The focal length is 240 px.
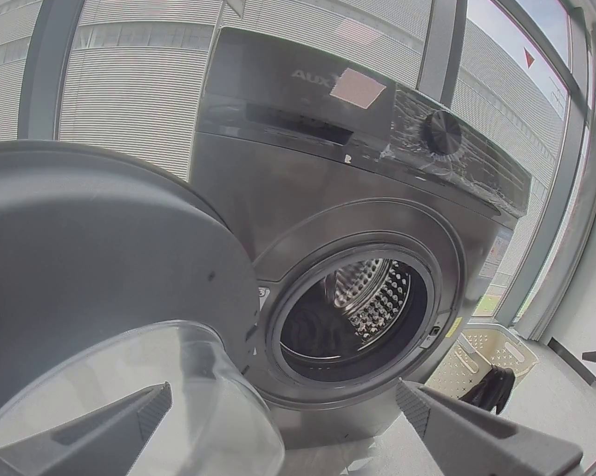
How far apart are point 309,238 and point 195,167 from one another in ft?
0.537

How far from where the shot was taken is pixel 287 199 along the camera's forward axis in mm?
287

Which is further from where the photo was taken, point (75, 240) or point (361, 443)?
point (361, 443)

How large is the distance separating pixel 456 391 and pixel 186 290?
0.936 metres

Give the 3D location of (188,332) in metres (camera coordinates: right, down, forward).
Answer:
(-0.077, 0.067, 0.152)

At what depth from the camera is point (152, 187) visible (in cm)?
10.4

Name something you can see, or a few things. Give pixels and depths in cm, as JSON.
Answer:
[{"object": "drum", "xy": [353, 318], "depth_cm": 59.0}]

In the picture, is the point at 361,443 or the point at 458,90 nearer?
the point at 458,90

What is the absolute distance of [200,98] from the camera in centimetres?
22.2

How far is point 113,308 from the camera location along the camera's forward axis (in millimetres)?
88

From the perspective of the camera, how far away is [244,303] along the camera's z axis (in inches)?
9.13

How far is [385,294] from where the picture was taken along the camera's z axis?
54.9cm

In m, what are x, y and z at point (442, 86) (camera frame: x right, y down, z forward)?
(0.206, -0.217, 0.286)

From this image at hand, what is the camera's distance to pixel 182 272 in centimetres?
13.1

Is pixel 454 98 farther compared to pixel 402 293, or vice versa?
pixel 402 293

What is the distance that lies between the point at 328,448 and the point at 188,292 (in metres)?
0.734

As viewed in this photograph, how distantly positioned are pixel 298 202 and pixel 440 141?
0.213 meters

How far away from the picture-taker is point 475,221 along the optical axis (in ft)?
1.201
